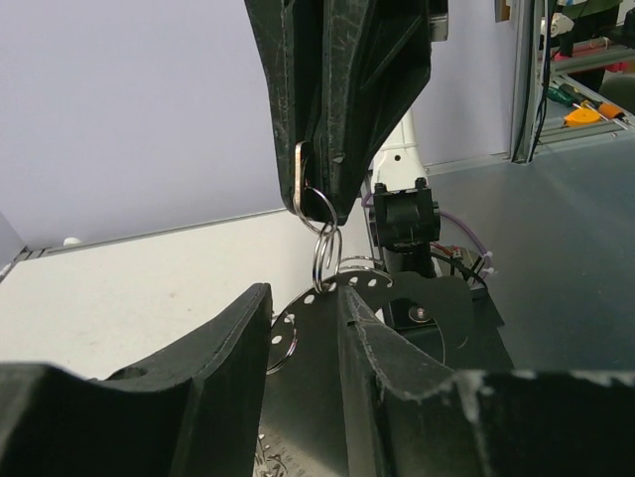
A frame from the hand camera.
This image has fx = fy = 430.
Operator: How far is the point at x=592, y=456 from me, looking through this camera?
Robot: 2.9 centimetres
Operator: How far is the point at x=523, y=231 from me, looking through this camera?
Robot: 63.3 centimetres
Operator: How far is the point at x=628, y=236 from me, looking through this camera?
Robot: 58.4 centimetres
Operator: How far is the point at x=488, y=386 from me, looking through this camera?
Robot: 3.3 centimetres
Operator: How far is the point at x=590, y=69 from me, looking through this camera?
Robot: 114.4 centimetres
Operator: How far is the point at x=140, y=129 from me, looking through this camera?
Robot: 79.4 centimetres
